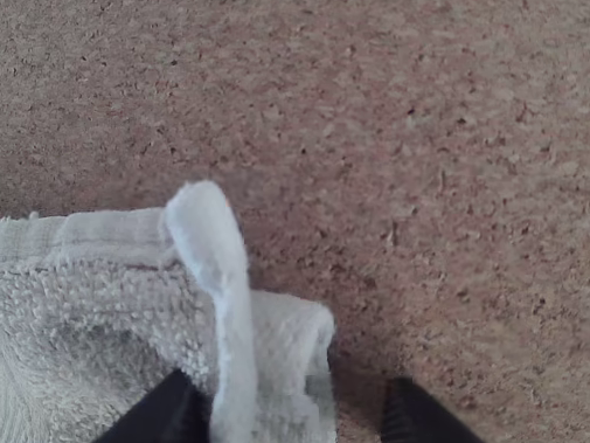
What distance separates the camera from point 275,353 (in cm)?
10.3

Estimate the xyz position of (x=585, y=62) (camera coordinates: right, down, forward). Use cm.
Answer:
(4.1, -2.3, 8.0)

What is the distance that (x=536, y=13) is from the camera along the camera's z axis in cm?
8.1

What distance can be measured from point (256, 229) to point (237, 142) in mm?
14

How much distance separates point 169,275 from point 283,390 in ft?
0.091

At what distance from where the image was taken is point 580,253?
0.283ft

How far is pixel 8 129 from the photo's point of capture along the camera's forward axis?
120 mm

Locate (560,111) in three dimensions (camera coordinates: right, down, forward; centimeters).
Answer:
(3.7, -1.6, 8.3)

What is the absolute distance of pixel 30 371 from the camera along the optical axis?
4.89 inches

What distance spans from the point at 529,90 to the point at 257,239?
49mm

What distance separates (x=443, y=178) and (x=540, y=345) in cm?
3.0

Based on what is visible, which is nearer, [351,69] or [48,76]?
[351,69]

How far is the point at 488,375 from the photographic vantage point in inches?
3.75

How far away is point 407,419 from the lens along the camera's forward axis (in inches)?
2.91

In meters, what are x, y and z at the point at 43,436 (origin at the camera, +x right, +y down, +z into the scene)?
(-0.057, 0.048, 0.127)

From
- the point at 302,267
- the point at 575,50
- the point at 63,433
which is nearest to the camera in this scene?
the point at 575,50

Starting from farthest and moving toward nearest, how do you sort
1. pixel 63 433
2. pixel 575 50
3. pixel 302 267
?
pixel 63 433 → pixel 302 267 → pixel 575 50

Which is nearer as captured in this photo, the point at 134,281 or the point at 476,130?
the point at 476,130

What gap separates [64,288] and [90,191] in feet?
0.064

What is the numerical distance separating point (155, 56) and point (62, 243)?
1.61 inches

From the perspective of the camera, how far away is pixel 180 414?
0.076 metres

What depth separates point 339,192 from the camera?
98mm
